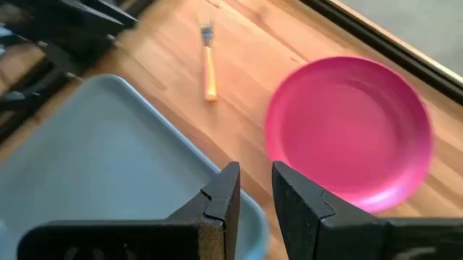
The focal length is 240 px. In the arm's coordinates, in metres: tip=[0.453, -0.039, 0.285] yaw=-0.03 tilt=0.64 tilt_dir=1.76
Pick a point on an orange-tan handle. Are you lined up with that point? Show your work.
Orange-tan handle: at (210, 69)
Going straight down, the gripper lands at: (270, 186)
Error right in the image ≈ -0.107 m
Error up in the image ≈ 0.217 m
Image right, in the arm's axes = (cos(yaw), sin(yaw)) = (cos(-0.03), sin(-0.03)) = (1.000, -0.030)
Image up, in the arm's axes = (-sin(yaw), cos(yaw)) = (0.030, 1.000)
Move = error right · image right + error up · image up = -0.107 · (1.000, -0.030) + 0.217 · (0.030, 1.000) = (-0.100, 0.220) m
New position = tip + move = (0.453, -0.039) + (-0.100, 0.220) = (0.353, 0.181) m
Distance to move = √((-0.100)² + 0.220²) = 0.242 m
Lined up (within 0.02 m)? 0.242 ≥ 0.02, so no
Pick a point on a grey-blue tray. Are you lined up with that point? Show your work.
Grey-blue tray: at (106, 165)
Going straight down, the gripper lands at: (270, 186)
Error right in the image ≈ -0.294 m
Error up in the image ≈ 0.037 m
Image right, in the arm's axes = (cos(yaw), sin(yaw)) = (cos(-0.03), sin(-0.03)) = (1.000, -0.030)
Image up, in the arm's axes = (-sin(yaw), cos(yaw)) = (0.030, 1.000)
Move = error right · image right + error up · image up = -0.294 · (1.000, -0.030) + 0.037 · (0.030, 1.000) = (-0.293, 0.046) m
New position = tip + move = (0.453, -0.039) + (-0.293, 0.046) = (0.160, 0.007) m
Distance to move = √((-0.293)² + 0.046²) = 0.297 m
Lined up (within 0.02 m)? 0.297 ≥ 0.02, so no
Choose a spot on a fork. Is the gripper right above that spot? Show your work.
Fork: at (206, 22)
Going straight down, the gripper lands at: (270, 186)
Error right in the image ≈ -0.118 m
Error up in the image ≈ 0.328 m
Image right, in the arm's axes = (cos(yaw), sin(yaw)) = (cos(-0.03), sin(-0.03)) = (1.000, -0.030)
Image up, in the arm's axes = (-sin(yaw), cos(yaw)) = (0.030, 1.000)
Move = error right · image right + error up · image up = -0.118 · (1.000, -0.030) + 0.328 · (0.030, 1.000) = (-0.108, 0.332) m
New position = tip + move = (0.453, -0.039) + (-0.108, 0.332) = (0.345, 0.293) m
Distance to move = √((-0.108)² + 0.332²) = 0.349 m
Lined up (within 0.02 m)? 0.349 ≥ 0.02, so no
